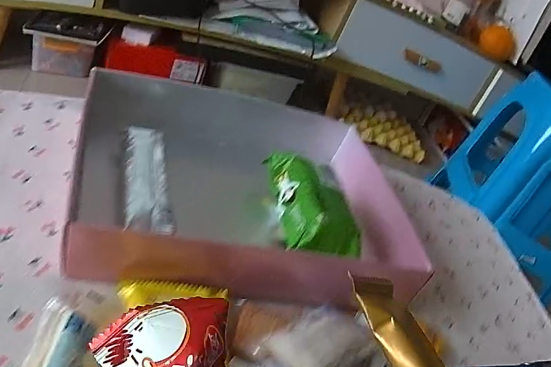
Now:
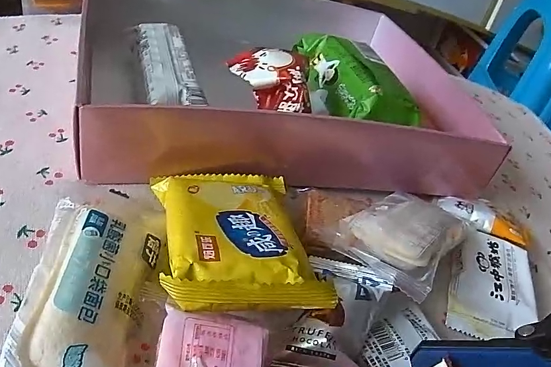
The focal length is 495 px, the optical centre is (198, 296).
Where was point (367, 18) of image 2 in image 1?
[336, 133]
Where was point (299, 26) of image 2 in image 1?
[273, 137]
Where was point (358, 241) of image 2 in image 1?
[272, 356]
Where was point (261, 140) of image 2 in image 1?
[214, 261]
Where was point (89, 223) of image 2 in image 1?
[69, 324]
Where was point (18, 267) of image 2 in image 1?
[10, 345]
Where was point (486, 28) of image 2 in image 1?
[473, 112]
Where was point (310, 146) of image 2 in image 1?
[251, 268]
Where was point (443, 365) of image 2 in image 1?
out of view
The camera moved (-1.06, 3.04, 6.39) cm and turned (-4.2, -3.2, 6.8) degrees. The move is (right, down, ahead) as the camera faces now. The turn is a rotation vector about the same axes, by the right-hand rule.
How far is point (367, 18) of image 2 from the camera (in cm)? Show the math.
Same point in image 1: (336, 133)
Lens distortion: too large to triangulate
Estimated depth: about 36.1 cm
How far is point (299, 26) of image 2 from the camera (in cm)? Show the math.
Same point in image 1: (273, 137)
Lens distortion: too large to triangulate
Estimated depth: about 36.0 cm
